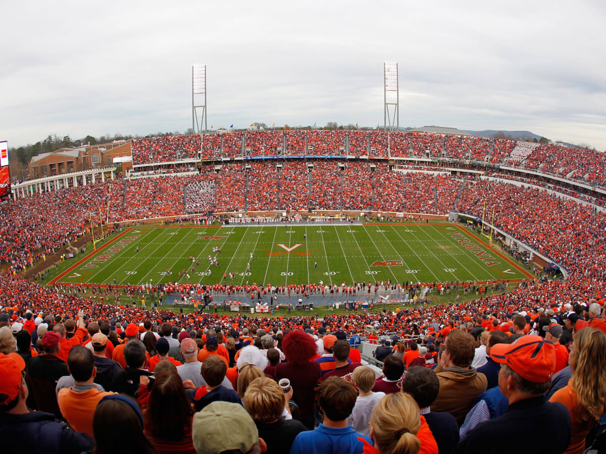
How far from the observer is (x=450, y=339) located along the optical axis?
4812 millimetres

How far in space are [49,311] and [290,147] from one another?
5561 cm

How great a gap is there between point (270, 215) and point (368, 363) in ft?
152

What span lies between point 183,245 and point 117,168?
3015 centimetres

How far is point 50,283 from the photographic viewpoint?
114ft

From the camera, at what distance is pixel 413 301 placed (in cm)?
3028

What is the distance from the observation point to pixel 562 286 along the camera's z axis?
81.1ft

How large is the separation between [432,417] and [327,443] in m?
1.03

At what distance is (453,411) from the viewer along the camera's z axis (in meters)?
4.62

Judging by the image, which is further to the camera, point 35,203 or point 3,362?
point 35,203

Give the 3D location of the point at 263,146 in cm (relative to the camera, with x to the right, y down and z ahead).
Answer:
(-633, -1287, 7181)

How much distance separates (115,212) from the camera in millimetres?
53375

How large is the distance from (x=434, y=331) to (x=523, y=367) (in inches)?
529

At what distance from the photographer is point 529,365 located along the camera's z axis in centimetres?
329

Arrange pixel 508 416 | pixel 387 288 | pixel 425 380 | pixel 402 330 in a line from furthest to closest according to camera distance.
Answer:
1. pixel 387 288
2. pixel 402 330
3. pixel 425 380
4. pixel 508 416

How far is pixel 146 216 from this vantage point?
54.1 meters

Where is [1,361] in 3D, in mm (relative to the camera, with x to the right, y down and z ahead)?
(-2503, 1116, 3729)

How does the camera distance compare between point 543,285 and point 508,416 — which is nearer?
point 508,416

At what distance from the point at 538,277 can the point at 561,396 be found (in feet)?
112

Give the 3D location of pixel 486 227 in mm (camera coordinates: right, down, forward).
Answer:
(19385, 27, 47594)

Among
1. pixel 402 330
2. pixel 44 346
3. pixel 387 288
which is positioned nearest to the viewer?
pixel 44 346

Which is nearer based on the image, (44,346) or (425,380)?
(425,380)

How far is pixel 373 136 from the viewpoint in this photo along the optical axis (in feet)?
239
